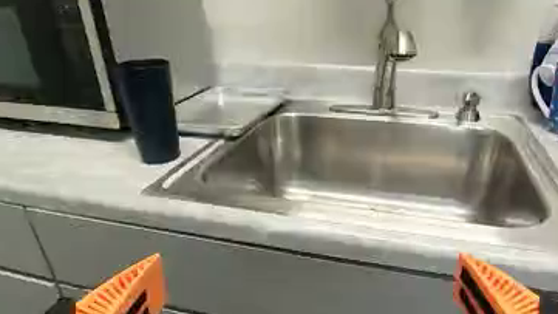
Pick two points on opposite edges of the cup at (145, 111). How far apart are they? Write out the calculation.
True size ≈ 8.1 cm
Opposite edges: (125, 115), (174, 107)
Size in the image = √((174 − 125)² + (115 − 107)²) = 50 px
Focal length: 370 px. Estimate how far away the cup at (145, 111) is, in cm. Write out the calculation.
Depth = focal length × true size ÷ size in the image = 370 × 8.1 ÷ 50 = 59.9 cm
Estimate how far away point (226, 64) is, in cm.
102.4
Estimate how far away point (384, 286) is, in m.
0.472
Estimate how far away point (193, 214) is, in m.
0.511
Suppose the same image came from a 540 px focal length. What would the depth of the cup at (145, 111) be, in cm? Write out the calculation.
Depth = focal length × true size ÷ size in the image = 540 × 8.1 ÷ 50 = 87.5 cm
